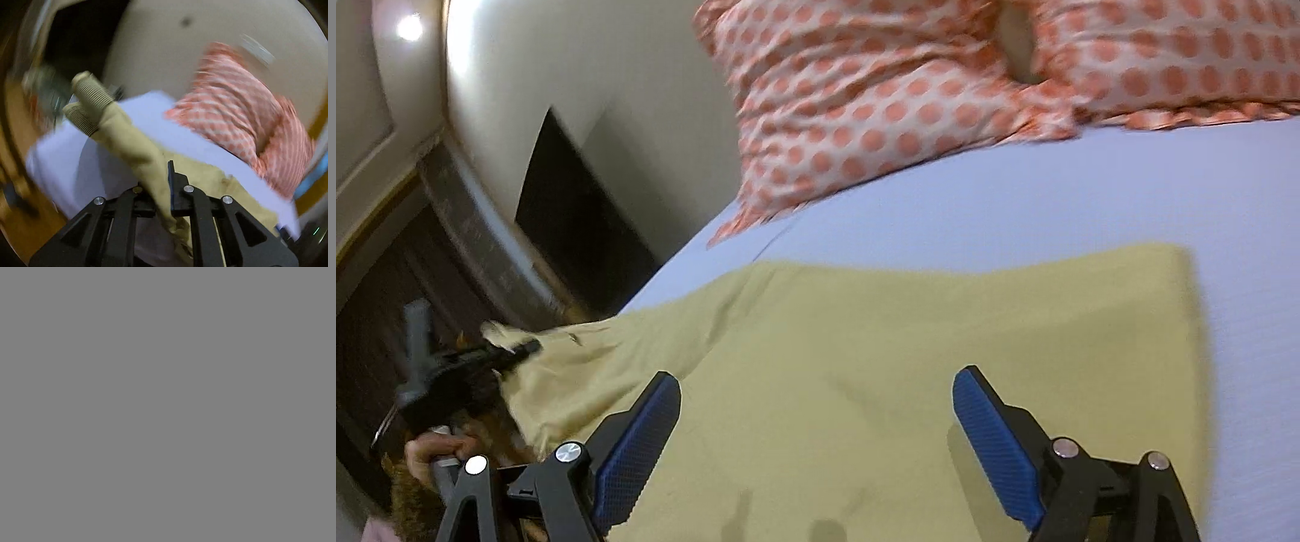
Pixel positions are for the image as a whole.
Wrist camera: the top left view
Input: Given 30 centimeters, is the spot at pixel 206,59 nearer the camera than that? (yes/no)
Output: no
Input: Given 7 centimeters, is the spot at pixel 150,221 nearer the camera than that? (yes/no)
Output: no
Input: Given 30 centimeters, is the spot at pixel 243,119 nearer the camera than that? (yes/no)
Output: no
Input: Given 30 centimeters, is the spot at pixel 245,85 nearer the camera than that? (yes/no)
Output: no
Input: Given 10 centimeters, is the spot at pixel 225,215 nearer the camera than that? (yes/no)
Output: yes
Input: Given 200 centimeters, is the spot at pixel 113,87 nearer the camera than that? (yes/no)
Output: yes
